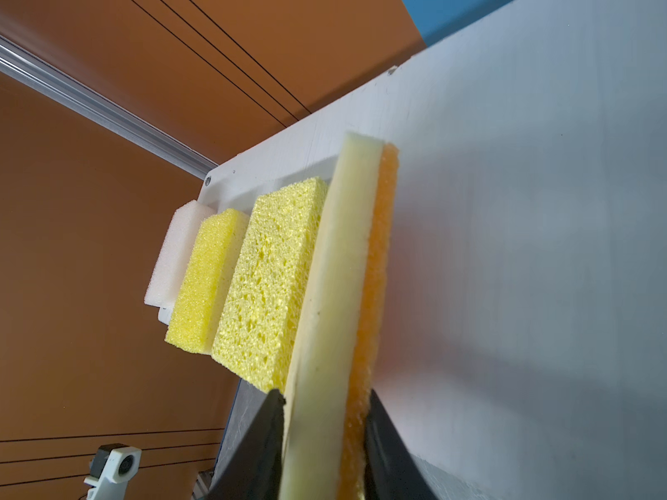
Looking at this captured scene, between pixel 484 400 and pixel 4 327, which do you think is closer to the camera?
pixel 484 400

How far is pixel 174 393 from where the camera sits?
0.711 meters

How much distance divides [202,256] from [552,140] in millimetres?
257

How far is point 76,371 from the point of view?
571 mm

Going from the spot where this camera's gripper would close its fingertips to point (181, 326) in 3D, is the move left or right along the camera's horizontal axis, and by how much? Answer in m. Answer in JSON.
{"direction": "left", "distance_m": 0.126}

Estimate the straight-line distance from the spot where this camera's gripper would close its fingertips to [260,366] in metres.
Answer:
0.075

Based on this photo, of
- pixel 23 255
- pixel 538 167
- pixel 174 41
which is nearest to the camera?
pixel 538 167

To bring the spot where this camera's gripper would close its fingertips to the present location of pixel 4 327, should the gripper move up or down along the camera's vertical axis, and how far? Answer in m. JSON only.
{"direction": "down", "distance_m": 0.087}

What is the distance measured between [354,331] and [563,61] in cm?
13.1

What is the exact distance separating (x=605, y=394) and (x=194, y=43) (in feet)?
1.650

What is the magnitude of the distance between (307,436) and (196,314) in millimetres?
187

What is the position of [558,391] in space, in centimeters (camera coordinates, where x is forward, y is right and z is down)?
(8.9, 6.8, 4.0)

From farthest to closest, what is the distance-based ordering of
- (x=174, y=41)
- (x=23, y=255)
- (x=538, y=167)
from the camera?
1. (x=23, y=255)
2. (x=174, y=41)
3. (x=538, y=167)

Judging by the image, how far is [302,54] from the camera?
354mm

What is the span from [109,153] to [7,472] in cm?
61.1

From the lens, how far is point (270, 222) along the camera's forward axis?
0.201 m

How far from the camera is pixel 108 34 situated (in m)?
0.395

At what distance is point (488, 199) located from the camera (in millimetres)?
120

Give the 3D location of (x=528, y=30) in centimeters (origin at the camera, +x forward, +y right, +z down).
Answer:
(13.0, 8.9, -9.4)

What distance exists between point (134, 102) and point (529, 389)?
735mm

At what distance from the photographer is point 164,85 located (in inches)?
18.84

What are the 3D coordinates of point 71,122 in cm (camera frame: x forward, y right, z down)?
(54.7, -54.2, -24.8)

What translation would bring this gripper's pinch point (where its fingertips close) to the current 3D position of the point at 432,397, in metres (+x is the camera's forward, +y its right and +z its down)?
(0.016, 0.043, 0.005)

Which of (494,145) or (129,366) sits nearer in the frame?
(494,145)

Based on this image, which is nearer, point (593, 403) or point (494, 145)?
point (593, 403)

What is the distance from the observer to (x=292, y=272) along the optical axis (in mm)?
166

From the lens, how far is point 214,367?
780 mm
